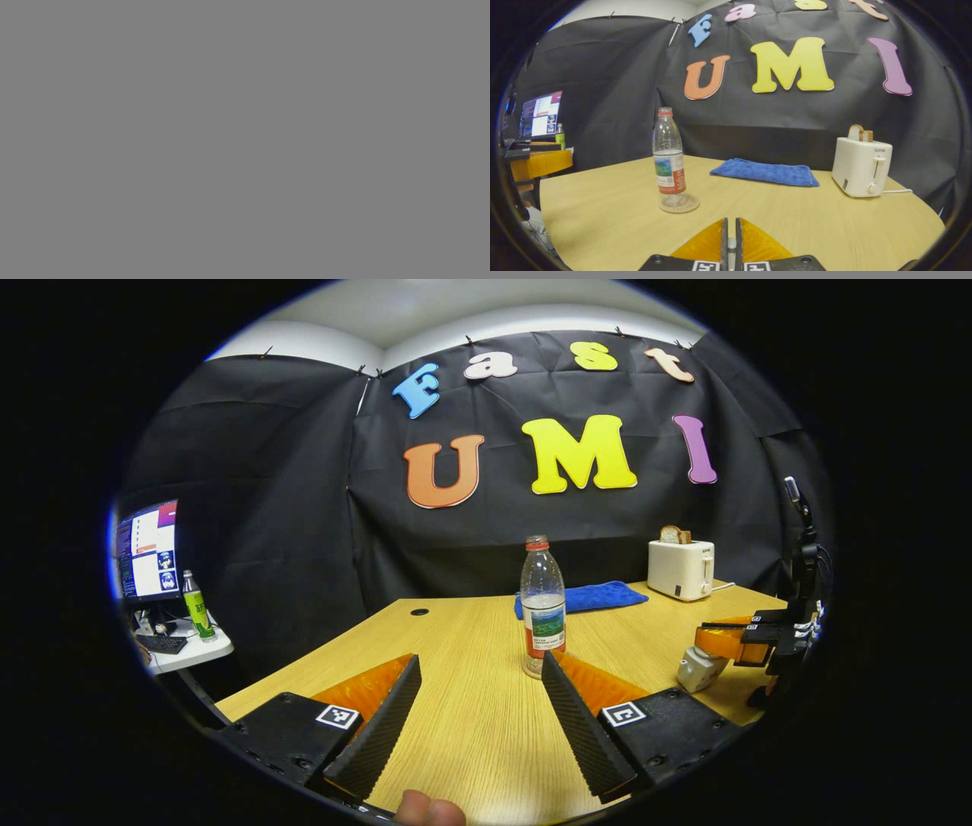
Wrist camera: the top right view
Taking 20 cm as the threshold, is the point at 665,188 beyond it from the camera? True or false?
True.

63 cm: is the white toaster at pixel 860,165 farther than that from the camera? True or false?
False.

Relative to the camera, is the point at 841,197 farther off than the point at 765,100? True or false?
False.

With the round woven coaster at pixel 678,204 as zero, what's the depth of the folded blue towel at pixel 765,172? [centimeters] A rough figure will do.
Approximately 20 cm.

